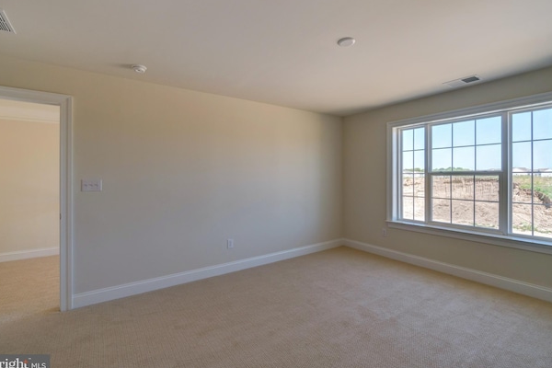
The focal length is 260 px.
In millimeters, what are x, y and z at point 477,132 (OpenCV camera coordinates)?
(2642, -683, 3414)

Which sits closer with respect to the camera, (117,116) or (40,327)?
(40,327)

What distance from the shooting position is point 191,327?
243 centimetres

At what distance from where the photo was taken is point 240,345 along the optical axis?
7.09 feet

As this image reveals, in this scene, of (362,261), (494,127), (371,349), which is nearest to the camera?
(371,349)

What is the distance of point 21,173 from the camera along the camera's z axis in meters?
4.49

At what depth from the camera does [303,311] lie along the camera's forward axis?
2681mm

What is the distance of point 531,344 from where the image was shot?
2.11 meters

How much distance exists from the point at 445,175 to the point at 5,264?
6777 millimetres

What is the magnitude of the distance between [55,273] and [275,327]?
341 centimetres

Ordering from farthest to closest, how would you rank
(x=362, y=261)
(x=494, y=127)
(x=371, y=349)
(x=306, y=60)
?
(x=362, y=261) > (x=494, y=127) > (x=306, y=60) > (x=371, y=349)

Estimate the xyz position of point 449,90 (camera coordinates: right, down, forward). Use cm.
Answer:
(234, -126, 350)

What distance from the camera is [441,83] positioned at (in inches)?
127

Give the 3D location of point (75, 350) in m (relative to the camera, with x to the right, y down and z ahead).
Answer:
(-1.55, 1.29, 2.12)

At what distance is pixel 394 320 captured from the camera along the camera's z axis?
8.15 ft

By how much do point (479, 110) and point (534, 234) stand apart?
1.57 m

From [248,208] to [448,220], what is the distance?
114 inches

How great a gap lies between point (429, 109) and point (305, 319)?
10.8ft

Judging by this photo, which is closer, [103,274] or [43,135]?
[103,274]

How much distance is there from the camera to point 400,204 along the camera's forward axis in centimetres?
434

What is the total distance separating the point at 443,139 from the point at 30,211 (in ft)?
22.0

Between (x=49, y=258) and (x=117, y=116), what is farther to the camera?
(x=49, y=258)

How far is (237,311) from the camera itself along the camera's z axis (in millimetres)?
2701
